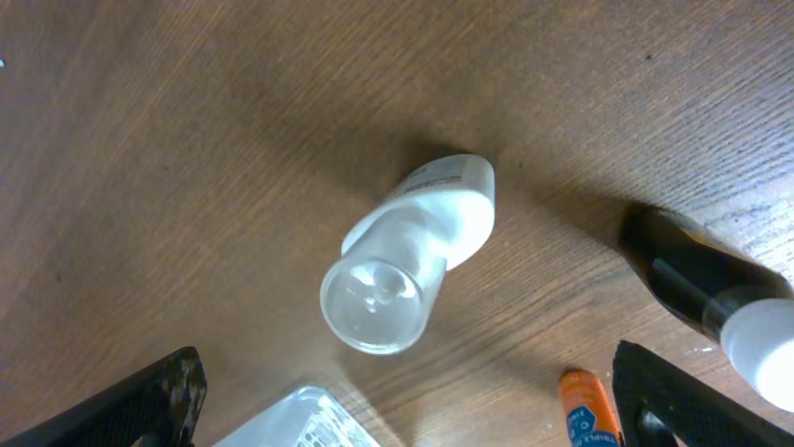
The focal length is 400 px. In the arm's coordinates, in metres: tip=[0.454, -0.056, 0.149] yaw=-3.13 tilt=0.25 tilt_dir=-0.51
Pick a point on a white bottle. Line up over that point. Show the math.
White bottle: pixel (426, 230)
Spot straight below the gripper: (404, 336)
Gap right in the image ≈ 0.000 m
Gap up in the image ≈ 0.020 m
Image right, in the arm's axes = (cos(yaw), sin(yaw)) = (cos(-3.13), sin(-3.13)) = (-1.000, -0.012)
Image up, in the arm's axes = (-sin(yaw), cos(yaw)) = (0.012, -1.000)
Move = gap right * image right + gap up * image up = 0.000 * (-1.000, -0.012) + 0.020 * (0.012, -1.000) = (0.000, -0.020) m
Target = tip + move = (0.454, -0.056) + (0.000, -0.020) = (0.454, -0.076) m
Distance to move = sqrt(0.000^2 + (-0.020)^2) = 0.02000 m
Lined up already (within 0.02 m)? 0.02000 >= 0.02, so no
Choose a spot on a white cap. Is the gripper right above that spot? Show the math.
White cap: pixel (757, 337)
Spot straight below the gripper: (404, 336)
Gap right in the image ≈ 0.104 m
Gap up in the image ≈ -0.009 m
Image right, in the arm's axes = (cos(yaw), sin(yaw)) = (cos(-3.13), sin(-3.13)) = (-1.000, -0.012)
Image up, in the arm's axes = (-sin(yaw), cos(yaw)) = (0.012, -1.000)
Move = gap right * image right + gap up * image up = 0.104 * (-1.000, -0.012) + (-0.009) * (0.012, -1.000) = (-0.104, 0.008) m
Target = tip + move = (0.454, -0.056) + (-0.104, 0.008) = (0.350, -0.048) m
Distance to move = sqrt((-0.104)^2 + 0.008^2) = 0.104 m
Lined up (within 0.02 m)? 0.104 >= 0.02, so no
